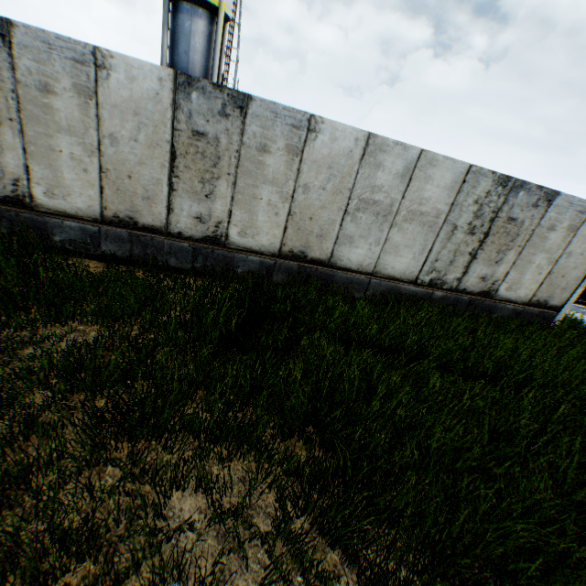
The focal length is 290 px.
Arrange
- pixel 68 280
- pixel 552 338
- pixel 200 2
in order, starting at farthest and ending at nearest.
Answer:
pixel 200 2 > pixel 552 338 > pixel 68 280

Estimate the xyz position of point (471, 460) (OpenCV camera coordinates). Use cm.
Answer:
(227, 213, 374)

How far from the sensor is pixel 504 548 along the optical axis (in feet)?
9.18

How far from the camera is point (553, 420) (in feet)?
15.2

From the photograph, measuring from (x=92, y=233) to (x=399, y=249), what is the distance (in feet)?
22.3

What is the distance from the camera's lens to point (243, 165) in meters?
5.81

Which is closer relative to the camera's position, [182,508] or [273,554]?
[273,554]

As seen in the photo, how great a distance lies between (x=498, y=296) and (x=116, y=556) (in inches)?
371

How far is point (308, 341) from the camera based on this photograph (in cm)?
484

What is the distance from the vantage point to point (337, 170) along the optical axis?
6.08 m

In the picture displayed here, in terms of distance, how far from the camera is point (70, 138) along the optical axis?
5.26 metres

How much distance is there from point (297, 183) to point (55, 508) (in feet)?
19.1

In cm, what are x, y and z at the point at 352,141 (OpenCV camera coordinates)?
(118, -303, 586)

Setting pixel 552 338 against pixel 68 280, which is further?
pixel 552 338

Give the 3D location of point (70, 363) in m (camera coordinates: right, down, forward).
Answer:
(-2.74, 0.88, 3.62)

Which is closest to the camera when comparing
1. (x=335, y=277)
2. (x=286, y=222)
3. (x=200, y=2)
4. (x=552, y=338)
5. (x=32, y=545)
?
(x=32, y=545)

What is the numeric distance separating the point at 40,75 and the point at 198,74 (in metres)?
18.2

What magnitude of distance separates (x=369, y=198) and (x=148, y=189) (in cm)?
458

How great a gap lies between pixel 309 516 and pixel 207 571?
0.99 metres

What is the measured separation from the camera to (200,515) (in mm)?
2705

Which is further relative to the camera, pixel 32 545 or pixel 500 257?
pixel 500 257

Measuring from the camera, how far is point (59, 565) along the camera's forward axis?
208 centimetres

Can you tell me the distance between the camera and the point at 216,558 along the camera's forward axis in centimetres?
246
